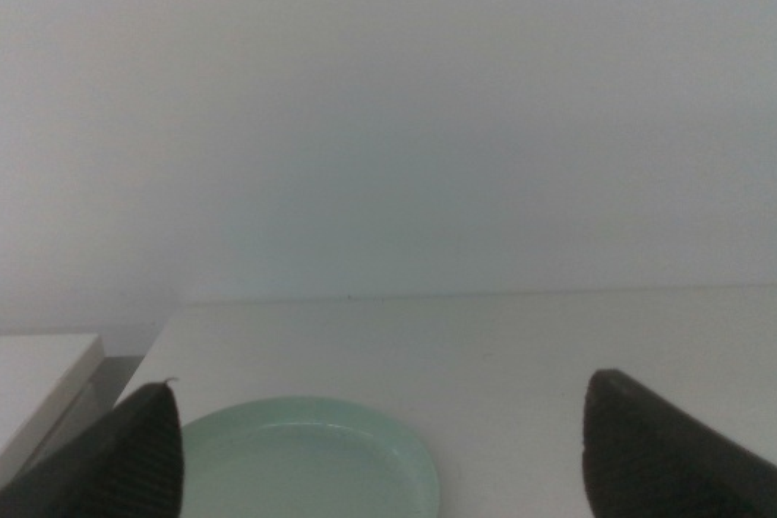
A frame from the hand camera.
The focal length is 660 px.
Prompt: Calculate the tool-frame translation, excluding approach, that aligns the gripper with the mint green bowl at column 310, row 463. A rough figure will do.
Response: Left by 4 centimetres / down by 21 centimetres.

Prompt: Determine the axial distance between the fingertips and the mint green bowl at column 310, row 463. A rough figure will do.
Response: 24 centimetres.

